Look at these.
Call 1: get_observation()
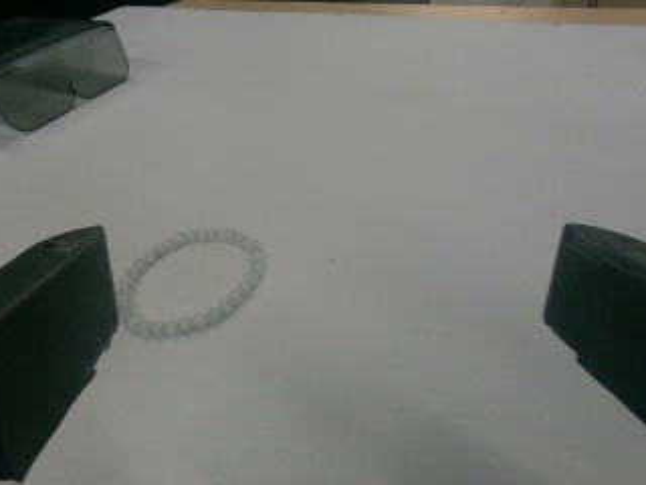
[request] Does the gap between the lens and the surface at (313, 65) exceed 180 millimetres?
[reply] Yes.
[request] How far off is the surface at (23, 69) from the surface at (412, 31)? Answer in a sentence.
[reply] The surface at (412, 31) and the surface at (23, 69) are 314 millimetres apart.
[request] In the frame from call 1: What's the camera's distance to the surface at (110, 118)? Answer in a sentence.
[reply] Measured from the camera, the surface at (110, 118) is 340 millimetres away.
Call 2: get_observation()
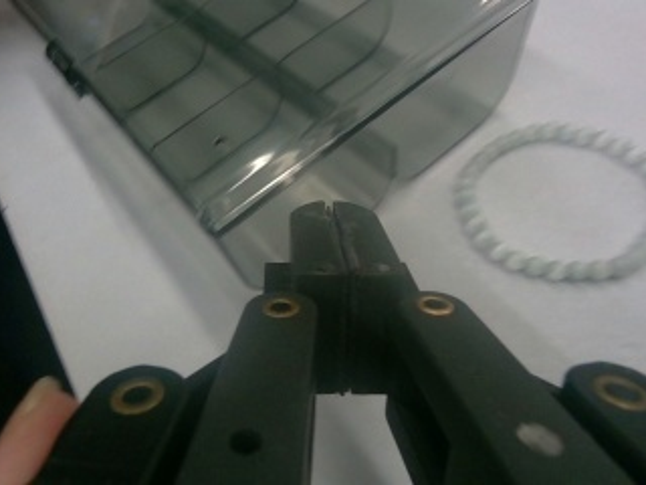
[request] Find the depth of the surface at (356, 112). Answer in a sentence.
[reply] Relative to the camera, the surface at (356, 112) sits at a depth of 122 millimetres.
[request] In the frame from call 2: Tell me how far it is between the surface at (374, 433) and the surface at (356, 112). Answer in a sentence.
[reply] The vector from the surface at (374, 433) to the surface at (356, 112) has a length of 88 millimetres.
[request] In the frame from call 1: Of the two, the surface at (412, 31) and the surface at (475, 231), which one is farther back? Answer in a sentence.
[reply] Measured from the camera, the farther of the surface at (412, 31) and the surface at (475, 231) is the surface at (412, 31).
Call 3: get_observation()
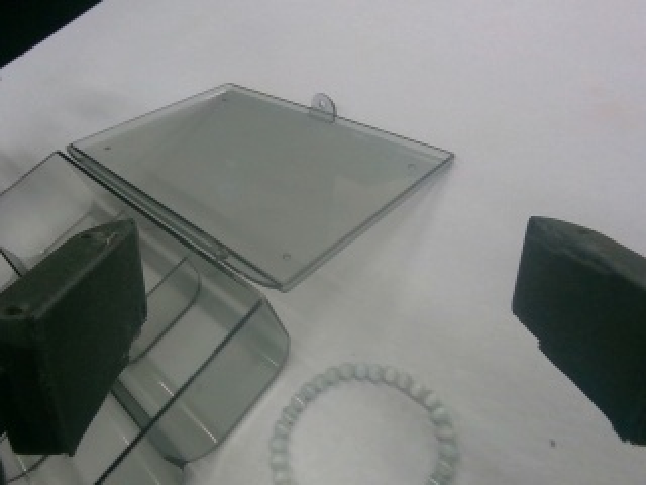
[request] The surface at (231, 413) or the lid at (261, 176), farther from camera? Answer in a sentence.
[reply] Out of the surface at (231, 413) and the lid at (261, 176), the one further from the camera is the lid at (261, 176).
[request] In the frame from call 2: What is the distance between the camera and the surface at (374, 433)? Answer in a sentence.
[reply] Relative to the camera, the surface at (374, 433) sits at a depth of 119 millimetres.
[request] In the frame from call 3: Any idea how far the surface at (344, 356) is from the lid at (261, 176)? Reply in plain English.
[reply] Straight-line distance, the surface at (344, 356) to the lid at (261, 176): 123 millimetres.
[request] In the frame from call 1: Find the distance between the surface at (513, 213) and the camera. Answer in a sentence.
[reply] The photo places the surface at (513, 213) at a depth of 196 millimetres.
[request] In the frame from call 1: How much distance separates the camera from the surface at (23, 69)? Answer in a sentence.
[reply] The camera is separated from the surface at (23, 69) by 320 millimetres.
